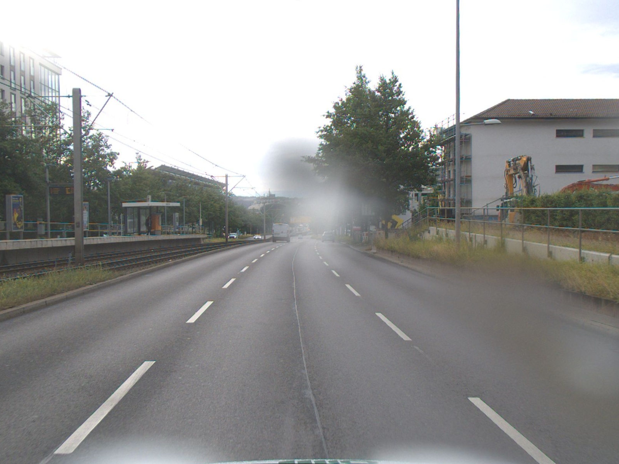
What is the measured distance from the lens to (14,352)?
791cm

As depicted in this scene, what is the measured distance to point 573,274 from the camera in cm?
1265

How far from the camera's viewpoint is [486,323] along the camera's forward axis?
1107 cm

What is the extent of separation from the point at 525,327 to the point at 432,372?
425 centimetres

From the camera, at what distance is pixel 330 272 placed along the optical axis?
23.9 metres

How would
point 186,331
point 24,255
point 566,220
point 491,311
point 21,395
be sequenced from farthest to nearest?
point 24,255 → point 566,220 → point 491,311 → point 186,331 → point 21,395

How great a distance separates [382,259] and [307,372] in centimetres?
2756

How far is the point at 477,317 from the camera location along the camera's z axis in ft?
38.9

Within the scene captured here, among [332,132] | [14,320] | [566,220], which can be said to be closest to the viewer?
[14,320]

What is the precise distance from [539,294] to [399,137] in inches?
1153

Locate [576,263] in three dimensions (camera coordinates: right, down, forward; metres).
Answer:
(5.97, 0.67, 14.13)

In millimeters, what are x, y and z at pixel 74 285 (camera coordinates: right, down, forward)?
(-5578, 1222, 14699)

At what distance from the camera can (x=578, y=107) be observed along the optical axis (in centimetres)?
6486

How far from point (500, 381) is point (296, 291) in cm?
972

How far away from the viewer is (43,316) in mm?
11089

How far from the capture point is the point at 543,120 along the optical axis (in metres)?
60.9

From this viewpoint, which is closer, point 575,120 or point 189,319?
point 189,319

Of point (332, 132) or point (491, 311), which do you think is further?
point (332, 132)

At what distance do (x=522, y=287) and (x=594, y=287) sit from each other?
3228 mm

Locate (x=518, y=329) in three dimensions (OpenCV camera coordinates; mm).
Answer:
(3464, 1546, 10467)

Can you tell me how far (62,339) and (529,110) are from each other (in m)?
62.3

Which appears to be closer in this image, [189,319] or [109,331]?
[109,331]

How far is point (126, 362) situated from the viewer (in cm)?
741
